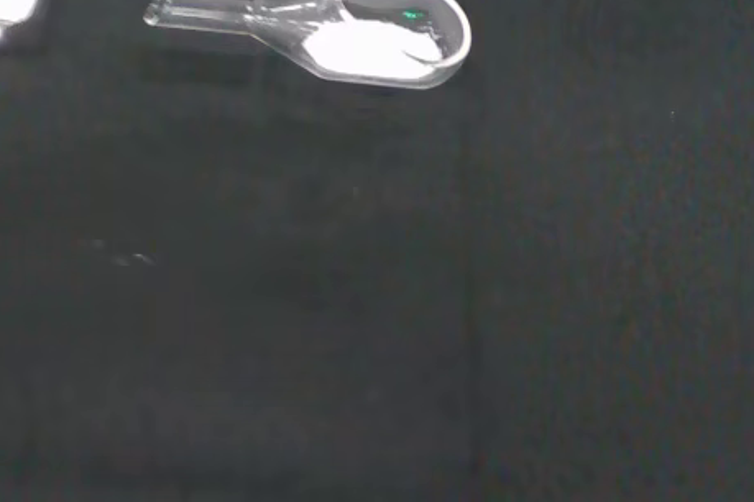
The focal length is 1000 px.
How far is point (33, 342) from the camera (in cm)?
28.4
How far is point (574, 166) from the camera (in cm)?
31.3
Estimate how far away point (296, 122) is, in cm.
32.3
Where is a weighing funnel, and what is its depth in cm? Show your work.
Location: (340, 30)
Edge pixels: (147, 9), (469, 38)
Span in pixels = sqrt((469 - 147)**2 + (38 - 9)**2) = 323 px
Physical span ~ 11.0 cm
Distance = focal length * physical span / span in pixels = 1000 * 11.0 / 323 = 34.1 cm
